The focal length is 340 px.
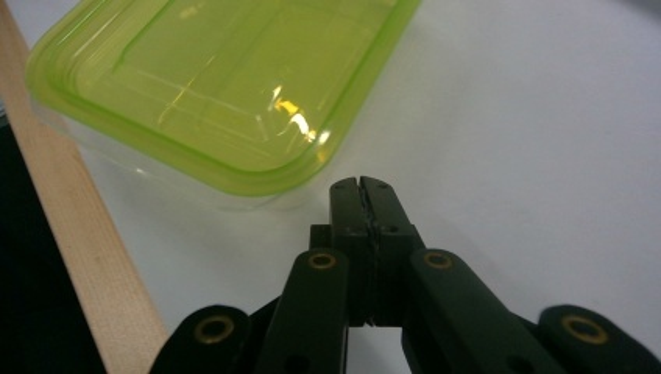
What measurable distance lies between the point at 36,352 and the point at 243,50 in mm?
242

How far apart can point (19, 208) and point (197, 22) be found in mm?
226

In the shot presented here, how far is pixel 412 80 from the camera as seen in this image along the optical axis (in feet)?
0.528

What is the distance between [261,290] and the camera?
128mm

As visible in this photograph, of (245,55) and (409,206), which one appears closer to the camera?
(409,206)

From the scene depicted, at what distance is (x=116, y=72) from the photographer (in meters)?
0.173

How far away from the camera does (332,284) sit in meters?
0.064

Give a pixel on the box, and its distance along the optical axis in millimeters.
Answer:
(226,86), 166 millimeters

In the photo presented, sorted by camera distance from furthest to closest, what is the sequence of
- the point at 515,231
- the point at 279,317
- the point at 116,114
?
the point at 116,114 > the point at 515,231 > the point at 279,317

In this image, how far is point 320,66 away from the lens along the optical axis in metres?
0.169

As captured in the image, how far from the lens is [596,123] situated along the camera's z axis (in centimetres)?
14.5

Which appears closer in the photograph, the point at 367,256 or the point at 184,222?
the point at 367,256

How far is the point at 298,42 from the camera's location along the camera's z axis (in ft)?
0.576

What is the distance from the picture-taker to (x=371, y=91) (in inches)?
6.28

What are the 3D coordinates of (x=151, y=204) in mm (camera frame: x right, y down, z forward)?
(-75, 8, 143)

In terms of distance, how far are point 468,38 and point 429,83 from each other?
0.116 feet

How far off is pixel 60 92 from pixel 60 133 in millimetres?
29

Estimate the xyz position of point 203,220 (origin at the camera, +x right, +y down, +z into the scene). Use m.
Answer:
(-0.052, 0.014, 0.140)
